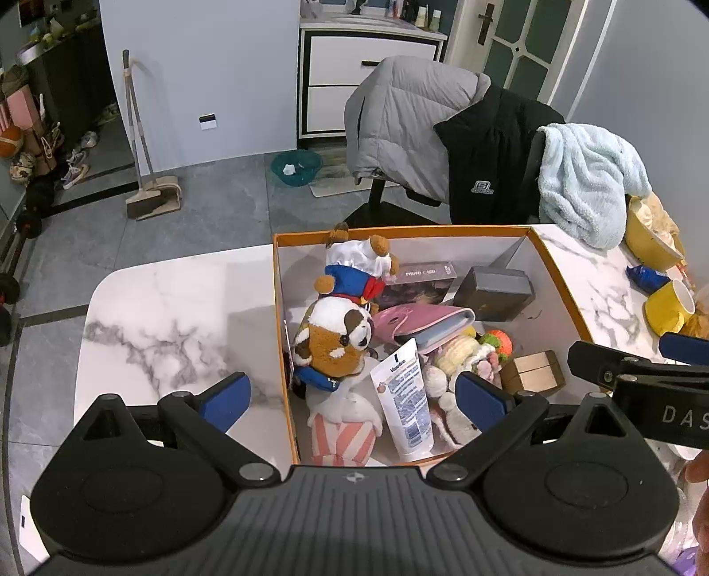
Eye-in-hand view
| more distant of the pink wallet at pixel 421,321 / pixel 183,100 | Pixel 183,100 |
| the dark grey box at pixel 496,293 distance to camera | 312 millimeters |
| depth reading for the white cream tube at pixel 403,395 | 249 millimeters |
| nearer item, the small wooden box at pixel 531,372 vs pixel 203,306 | The small wooden box at pixel 531,372 |
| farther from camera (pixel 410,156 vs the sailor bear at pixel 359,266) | Pixel 410,156 |
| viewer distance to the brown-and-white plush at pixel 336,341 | 223 millimeters |
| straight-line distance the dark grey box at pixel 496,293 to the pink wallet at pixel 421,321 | 93 millimeters |
